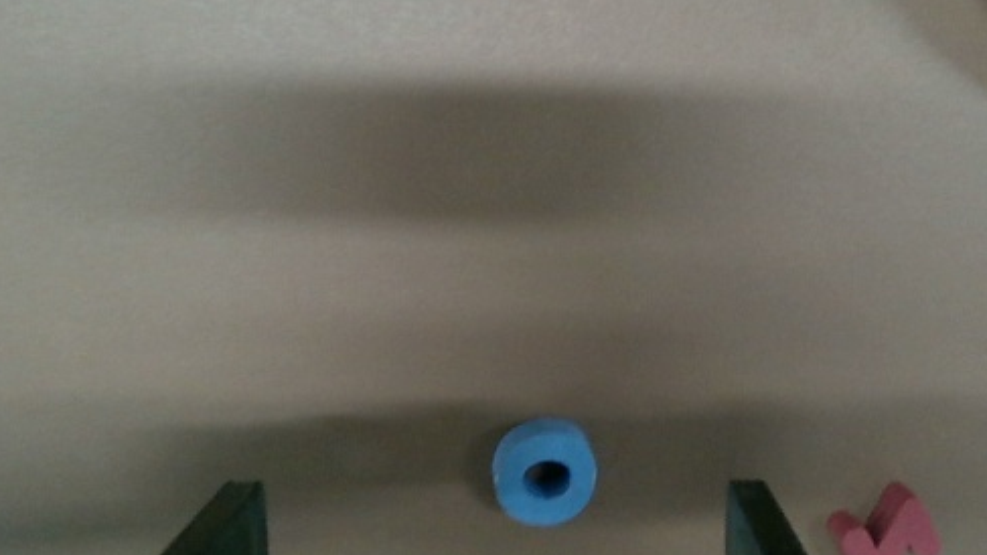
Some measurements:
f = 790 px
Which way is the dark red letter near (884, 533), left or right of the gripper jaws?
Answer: The answer is right.
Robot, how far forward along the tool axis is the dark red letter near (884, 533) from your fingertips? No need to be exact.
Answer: Still 4 centimetres.
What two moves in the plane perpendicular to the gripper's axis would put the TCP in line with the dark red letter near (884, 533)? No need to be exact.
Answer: It's 10 centimetres right and 3 centimetres down.
